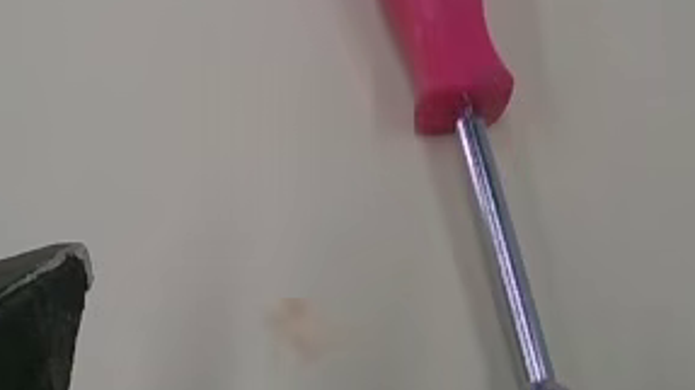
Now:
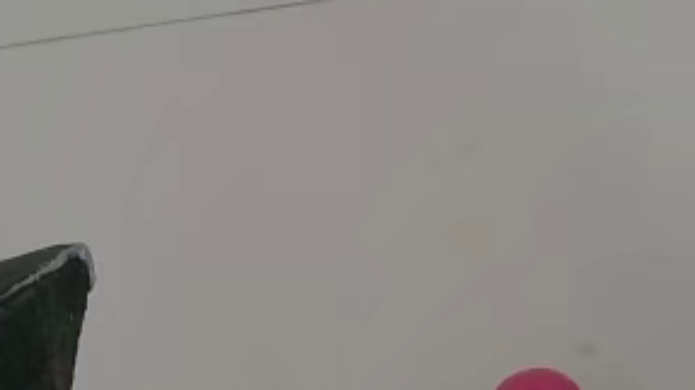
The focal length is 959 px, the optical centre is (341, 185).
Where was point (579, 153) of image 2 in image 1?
out of view
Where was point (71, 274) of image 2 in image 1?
on the gripper
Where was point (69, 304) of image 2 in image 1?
on the gripper
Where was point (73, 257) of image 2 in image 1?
on the gripper
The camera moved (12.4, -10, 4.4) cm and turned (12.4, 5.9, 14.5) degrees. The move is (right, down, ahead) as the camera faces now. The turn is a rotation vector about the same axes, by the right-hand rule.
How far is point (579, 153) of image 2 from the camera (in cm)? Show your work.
Same point in image 1: out of view, so can't triangulate
Estimated depth ≈ 27.1 cm
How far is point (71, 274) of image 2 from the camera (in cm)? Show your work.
Same point in image 1: it moves with the camera, so can't triangulate
Estimated depth ≈ 9.6 cm
